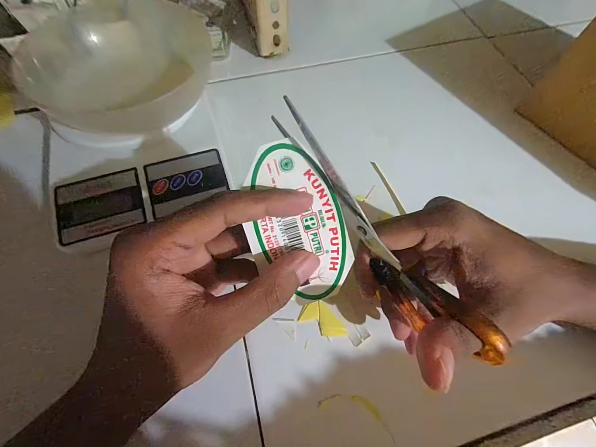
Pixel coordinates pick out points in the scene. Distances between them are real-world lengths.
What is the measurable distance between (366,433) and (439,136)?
0.415 meters

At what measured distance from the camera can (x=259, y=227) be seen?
0.488ft

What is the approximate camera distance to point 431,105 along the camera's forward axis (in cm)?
42.5

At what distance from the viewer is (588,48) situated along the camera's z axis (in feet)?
0.847

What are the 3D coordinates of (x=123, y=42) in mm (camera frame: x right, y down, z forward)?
(-180, -186, 288)

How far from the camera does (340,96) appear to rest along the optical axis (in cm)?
46.1

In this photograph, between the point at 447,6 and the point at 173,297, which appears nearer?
the point at 173,297

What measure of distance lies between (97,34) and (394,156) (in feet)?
1.381

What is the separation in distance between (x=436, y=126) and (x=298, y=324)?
38.3 centimetres

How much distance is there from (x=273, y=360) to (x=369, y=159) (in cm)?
38.2

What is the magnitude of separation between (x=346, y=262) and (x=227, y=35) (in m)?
0.357

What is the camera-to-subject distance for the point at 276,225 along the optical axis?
150 mm

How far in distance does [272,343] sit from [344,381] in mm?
59

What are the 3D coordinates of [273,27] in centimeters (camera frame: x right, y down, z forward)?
(-2.9, -23.0, 32.7)

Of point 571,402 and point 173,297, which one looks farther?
point 571,402

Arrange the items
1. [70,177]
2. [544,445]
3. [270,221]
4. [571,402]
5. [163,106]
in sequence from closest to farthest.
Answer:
[270,221] → [571,402] → [70,177] → [163,106] → [544,445]

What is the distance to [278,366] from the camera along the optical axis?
0.206 meters

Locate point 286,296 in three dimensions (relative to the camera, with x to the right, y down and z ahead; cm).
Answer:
(-0.6, 3.6, 13.8)

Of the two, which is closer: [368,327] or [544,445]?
[368,327]

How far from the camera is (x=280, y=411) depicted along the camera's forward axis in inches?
7.67

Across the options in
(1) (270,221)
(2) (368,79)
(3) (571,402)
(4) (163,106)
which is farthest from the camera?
(2) (368,79)

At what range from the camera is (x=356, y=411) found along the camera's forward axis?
0.642ft

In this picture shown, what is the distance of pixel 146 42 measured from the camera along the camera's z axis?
30.5 centimetres
